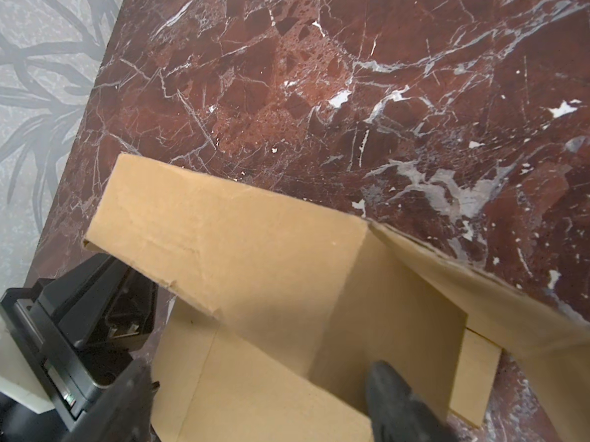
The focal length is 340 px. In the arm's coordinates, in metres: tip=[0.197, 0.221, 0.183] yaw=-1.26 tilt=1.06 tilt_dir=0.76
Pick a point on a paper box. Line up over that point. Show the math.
Paper box: pixel (328, 294)
Where the gripper would land: (274, 374)
Offset right in the picture ≈ 0.018 m
Offset up in the picture ≈ 0.021 m
Picture right, in the arm's axes = (cos(yaw), sin(yaw)) = (cos(-1.26), sin(-1.26)) = (0.306, -0.952)
Picture up, in the arm's axes = (-sin(yaw), cos(yaw)) = (0.952, 0.306)
Move = offset right · picture right + offset up · picture up = 0.018 · (0.306, -0.952) + 0.021 · (0.952, 0.306) = (0.025, -0.011) m
Goal = tip + move = (0.197, 0.221) + (0.025, -0.011) = (0.222, 0.210) m
Length of the move = √(0.025² + (-0.011)²) = 0.027 m
Lined up to begin with (within 0.02 m)? 0.027 ≥ 0.02, so no
